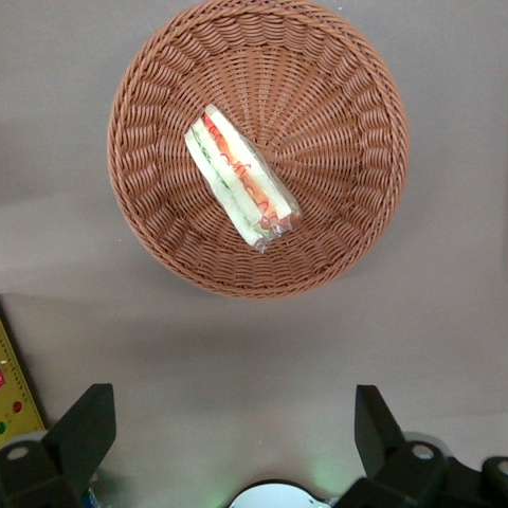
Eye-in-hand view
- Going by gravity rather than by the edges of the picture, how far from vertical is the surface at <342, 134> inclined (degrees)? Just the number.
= 84
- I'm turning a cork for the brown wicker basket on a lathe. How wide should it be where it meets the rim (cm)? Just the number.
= 27.4
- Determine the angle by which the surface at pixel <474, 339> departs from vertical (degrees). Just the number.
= 90
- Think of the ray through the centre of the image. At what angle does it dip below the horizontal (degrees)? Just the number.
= 69
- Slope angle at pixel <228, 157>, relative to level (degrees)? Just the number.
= 39
